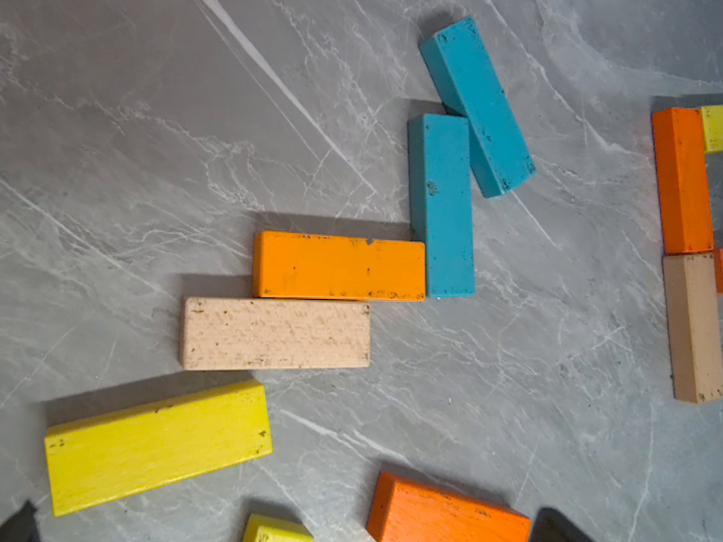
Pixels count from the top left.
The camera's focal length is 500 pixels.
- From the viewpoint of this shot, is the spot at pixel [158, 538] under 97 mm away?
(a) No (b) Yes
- a
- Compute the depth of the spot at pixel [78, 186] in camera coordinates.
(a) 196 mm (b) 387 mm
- a
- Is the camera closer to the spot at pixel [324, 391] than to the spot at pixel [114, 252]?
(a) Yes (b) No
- b
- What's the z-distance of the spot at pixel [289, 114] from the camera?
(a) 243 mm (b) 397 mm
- a
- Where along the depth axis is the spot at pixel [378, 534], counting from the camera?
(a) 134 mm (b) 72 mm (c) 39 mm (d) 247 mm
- d
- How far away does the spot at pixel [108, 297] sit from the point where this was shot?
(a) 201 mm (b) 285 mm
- a
